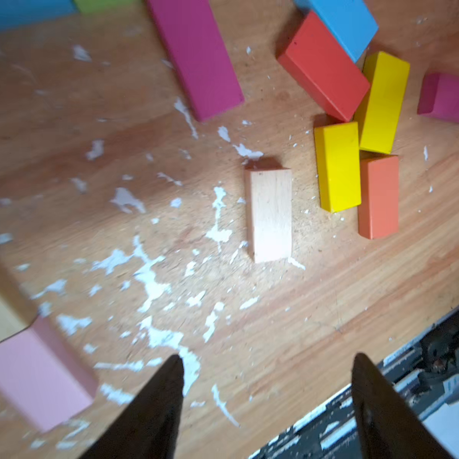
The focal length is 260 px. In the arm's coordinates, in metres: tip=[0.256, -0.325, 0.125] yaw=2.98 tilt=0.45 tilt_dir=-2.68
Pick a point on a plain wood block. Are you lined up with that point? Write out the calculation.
Plain wood block: pixel (267, 184)
Going straight down, the gripper lands at: (217, 270)
Error right in the picture ~ 0.032 m
Error up in the picture ~ 0.057 m
Picture right, in the arm's axes = (cos(yaw), sin(yaw)) = (cos(2.98), sin(2.98)) = (-0.987, 0.161)
Picture up, in the arm's axes = (-sin(yaw), cos(yaw)) = (-0.161, -0.987)
Move = error right * picture right + error up * picture up = 0.032 * (-0.987, 0.161) + 0.057 * (-0.161, -0.987) = (-0.041, -0.051) m
Target = tip + move = (0.256, -0.325) + (-0.041, -0.051) = (0.215, -0.376) m
Length of the move = sqrt((-0.041)**2 + (-0.051)**2) = 0.065 m
Lined up (within 0.02 m)? 0.065 >= 0.02, so no
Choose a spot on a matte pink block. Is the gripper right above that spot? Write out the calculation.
Matte pink block: pixel (183, 18)
Going straight down, the gripper lands at: (217, 270)
Error right in the picture ~ -0.015 m
Error up in the picture ~ 0.138 m
Picture right, in the arm's axes = (cos(yaw), sin(yaw)) = (cos(2.98), sin(2.98)) = (-0.987, 0.161)
Picture up, in the arm's axes = (-sin(yaw), cos(yaw)) = (-0.161, -0.987)
Move = error right * picture right + error up * picture up = -0.015 * (-0.987, 0.161) + 0.138 * (-0.161, -0.987) = (-0.007, -0.139) m
Target = tip + move = (0.256, -0.325) + (-0.007, -0.139) = (0.249, -0.464) m
Length of the move = sqrt((-0.007)**2 + (-0.139)**2) = 0.139 m
Lined up (within 0.02 m)? 0.139 >= 0.02, so no
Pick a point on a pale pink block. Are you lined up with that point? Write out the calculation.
Pale pink block: pixel (30, 367)
Going straight down, the gripper lands at: (217, 270)
Error right in the picture ~ -0.108 m
Error up in the picture ~ -0.033 m
Picture right, in the arm's axes = (cos(yaw), sin(yaw)) = (cos(2.98), sin(2.98)) = (-0.987, 0.161)
Picture up, in the arm's axes = (-sin(yaw), cos(yaw)) = (-0.161, -0.987)
Move = error right * picture right + error up * picture up = -0.108 * (-0.987, 0.161) + (-0.033) * (-0.161, -0.987) = (0.112, 0.015) m
Target = tip + move = (0.256, -0.325) + (0.112, 0.015) = (0.368, -0.310) m
Length of the move = sqrt(0.112**2 + 0.015**2) = 0.113 m
Lined up (within 0.02 m)? 0.113 >= 0.02, so no
